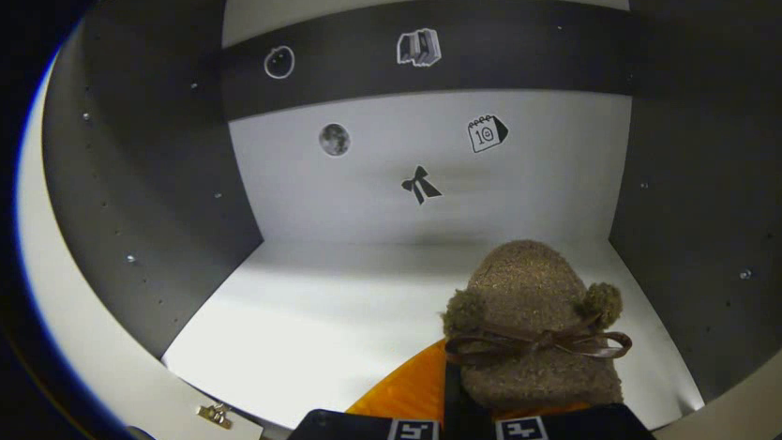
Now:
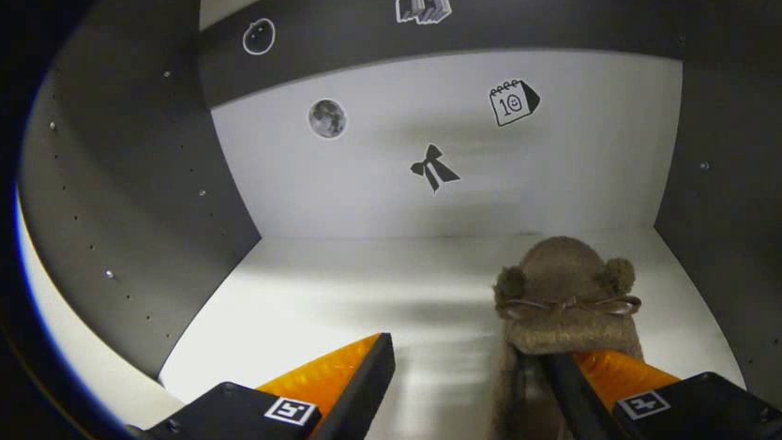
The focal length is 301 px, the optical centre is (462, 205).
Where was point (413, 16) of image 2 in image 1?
[410, 59]
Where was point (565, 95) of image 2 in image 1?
[530, 128]
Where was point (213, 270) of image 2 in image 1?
[220, 265]
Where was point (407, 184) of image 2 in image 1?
[398, 198]
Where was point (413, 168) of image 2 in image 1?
[404, 185]
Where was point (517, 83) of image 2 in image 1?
[490, 118]
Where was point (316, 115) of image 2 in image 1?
[325, 136]
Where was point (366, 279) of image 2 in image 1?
[359, 276]
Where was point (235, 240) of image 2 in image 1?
[241, 241]
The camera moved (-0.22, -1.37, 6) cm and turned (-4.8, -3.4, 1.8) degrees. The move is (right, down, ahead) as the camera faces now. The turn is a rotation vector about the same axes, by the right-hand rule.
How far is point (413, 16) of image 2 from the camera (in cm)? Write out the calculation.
Same point in image 1: (410, 59)
Lens distortion: too large to triangulate
Depth by eye ≈ 20.4 cm
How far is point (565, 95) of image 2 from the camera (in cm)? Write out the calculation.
Same point in image 1: (530, 128)
Lens distortion: too large to triangulate
Depth by eye ≈ 23.6 cm
